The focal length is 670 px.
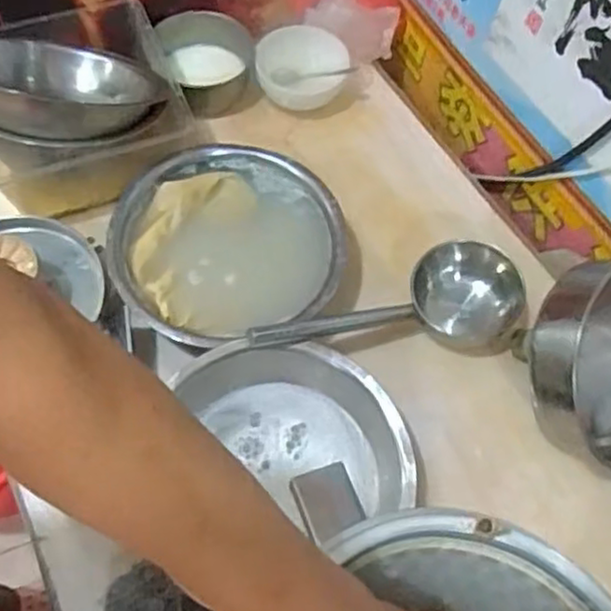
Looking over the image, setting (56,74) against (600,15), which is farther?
(56,74)

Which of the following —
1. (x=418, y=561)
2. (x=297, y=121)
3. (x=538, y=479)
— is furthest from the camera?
(x=297, y=121)

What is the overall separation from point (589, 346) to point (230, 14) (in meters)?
0.783

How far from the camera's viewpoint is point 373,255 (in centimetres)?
105.4

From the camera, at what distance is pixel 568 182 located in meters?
0.995

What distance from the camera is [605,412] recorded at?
0.931 m

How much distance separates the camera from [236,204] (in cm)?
95.3

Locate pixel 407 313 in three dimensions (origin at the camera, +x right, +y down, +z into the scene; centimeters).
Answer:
(13.8, 1.0, 92.8)

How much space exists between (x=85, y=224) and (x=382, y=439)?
540mm

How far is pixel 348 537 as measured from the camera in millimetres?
422

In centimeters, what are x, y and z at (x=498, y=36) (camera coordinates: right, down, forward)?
(28.3, -39.6, 100.0)

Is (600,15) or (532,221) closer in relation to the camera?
(600,15)

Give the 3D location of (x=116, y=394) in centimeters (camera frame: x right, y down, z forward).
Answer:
(-7.4, 3.5, 26.2)

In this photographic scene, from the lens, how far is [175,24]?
43.70 inches

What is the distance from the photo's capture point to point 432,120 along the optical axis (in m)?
1.244

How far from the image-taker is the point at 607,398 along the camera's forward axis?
932mm

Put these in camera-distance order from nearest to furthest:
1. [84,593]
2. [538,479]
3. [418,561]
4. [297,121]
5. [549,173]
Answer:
[418,561] → [84,593] → [538,479] → [549,173] → [297,121]

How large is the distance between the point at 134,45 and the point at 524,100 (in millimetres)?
609

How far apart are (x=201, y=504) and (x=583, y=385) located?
757 millimetres

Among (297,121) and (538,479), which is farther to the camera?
(297,121)

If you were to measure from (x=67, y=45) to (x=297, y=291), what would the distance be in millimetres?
563

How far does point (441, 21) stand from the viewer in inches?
44.16

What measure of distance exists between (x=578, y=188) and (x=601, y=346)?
0.230m
